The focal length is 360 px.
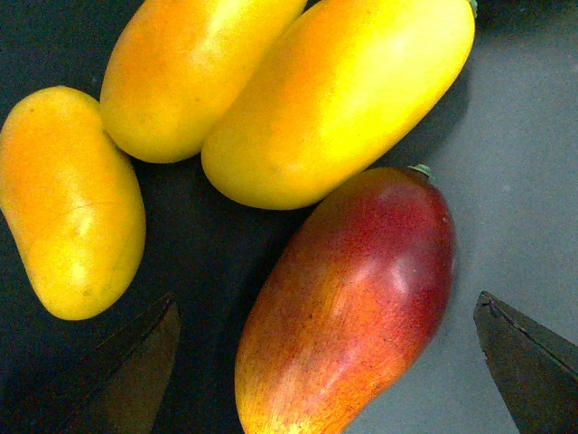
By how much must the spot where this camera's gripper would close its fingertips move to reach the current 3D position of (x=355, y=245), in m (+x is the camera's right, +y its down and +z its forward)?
(0.014, -0.014, 0.019)

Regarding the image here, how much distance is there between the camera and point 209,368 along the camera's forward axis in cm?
18.5

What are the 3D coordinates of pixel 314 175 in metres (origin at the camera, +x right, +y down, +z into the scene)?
(0.009, -0.017, 0.136)

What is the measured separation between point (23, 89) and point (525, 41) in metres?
0.295

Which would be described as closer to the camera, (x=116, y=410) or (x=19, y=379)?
(x=116, y=410)

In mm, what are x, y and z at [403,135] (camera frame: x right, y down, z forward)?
(45, -34, 143)

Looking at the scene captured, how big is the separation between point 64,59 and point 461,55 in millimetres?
235

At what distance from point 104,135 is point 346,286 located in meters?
0.149

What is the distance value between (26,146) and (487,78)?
21.6 centimetres

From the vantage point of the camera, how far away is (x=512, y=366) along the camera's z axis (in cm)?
8.3

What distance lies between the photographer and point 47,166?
0.168 metres

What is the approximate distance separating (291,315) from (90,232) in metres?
0.107

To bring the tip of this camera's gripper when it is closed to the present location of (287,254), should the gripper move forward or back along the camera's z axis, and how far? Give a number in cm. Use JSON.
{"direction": "forward", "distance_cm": 3.8}

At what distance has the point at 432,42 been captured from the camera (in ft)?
0.405

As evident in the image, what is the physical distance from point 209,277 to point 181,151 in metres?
0.066

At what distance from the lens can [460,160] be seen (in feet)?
0.521

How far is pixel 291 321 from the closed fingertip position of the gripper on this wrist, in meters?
0.025

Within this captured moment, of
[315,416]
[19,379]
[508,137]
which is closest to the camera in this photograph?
[315,416]

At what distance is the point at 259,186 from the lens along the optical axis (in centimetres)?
14.3

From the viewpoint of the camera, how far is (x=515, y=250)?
0.151 metres

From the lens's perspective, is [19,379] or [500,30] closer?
[500,30]

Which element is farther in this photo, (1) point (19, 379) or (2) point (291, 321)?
(1) point (19, 379)

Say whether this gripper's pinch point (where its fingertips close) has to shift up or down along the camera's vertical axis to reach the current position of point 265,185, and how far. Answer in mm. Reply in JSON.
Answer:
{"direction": "up", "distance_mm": 36}

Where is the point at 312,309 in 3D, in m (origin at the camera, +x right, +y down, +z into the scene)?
(0.007, 0.029, 0.119)

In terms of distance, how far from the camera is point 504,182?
0.154 meters

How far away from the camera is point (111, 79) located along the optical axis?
15.8 centimetres

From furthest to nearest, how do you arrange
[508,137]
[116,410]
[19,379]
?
[19,379] → [508,137] → [116,410]
